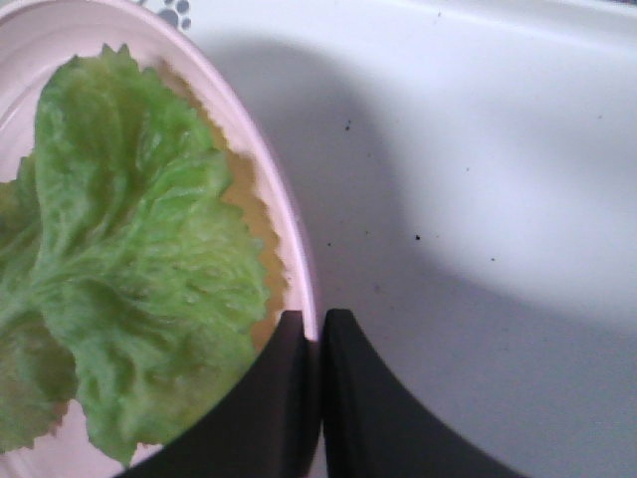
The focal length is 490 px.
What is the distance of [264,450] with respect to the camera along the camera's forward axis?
63 mm

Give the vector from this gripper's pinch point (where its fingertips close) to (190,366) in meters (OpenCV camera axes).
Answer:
(-0.036, 0.010, 0.020)

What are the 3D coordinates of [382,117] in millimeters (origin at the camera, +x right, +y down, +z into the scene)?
(25, -41, 188)

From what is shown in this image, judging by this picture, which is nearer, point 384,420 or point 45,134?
point 384,420

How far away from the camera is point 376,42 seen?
0.636ft

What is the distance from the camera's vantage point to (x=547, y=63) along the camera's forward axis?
169 millimetres

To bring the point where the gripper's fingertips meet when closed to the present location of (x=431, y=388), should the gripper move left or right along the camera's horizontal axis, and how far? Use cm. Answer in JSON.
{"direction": "right", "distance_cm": 3.8}

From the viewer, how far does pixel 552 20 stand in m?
0.17

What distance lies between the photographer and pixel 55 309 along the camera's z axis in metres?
0.15

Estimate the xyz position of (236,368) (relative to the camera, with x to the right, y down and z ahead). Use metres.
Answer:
(-0.022, 0.040, 0.136)

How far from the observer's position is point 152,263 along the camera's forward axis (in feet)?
0.47

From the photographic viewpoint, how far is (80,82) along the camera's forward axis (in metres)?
0.14

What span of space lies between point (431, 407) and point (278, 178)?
0.314 feet

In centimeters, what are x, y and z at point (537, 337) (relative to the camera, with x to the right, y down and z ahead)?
(7.0, 3.6, 15.8)

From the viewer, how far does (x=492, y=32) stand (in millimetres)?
177

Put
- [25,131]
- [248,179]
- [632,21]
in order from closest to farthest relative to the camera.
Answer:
[248,179] < [632,21] < [25,131]

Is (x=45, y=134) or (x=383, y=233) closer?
(x=45, y=134)

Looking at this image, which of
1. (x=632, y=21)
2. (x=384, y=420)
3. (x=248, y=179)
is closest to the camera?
(x=384, y=420)

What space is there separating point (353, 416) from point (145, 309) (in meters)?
0.09

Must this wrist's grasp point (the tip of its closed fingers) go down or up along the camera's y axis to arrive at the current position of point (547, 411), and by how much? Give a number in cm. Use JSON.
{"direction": "down", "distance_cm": 2.8}

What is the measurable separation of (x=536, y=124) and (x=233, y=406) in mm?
140

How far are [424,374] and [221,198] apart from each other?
0.09 m

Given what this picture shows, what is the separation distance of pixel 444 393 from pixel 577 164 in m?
0.09

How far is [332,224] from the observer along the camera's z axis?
189mm

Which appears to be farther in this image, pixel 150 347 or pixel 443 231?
pixel 443 231

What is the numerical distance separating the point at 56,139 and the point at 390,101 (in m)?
0.11

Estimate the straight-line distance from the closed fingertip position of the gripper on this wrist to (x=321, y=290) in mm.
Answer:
67
